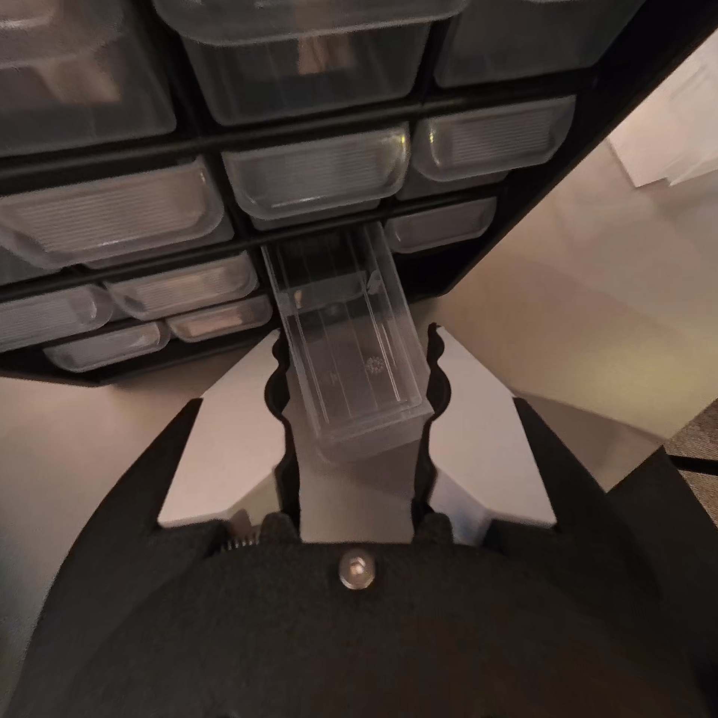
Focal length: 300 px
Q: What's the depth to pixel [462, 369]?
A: 4.0 in
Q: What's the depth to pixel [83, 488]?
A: 7.7 in
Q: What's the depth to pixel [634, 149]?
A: 11.0 in
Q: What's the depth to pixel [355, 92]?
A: 3.0 in
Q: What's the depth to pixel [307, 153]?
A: 3.4 in
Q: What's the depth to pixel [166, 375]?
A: 8.4 in
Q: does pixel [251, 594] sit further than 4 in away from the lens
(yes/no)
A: no
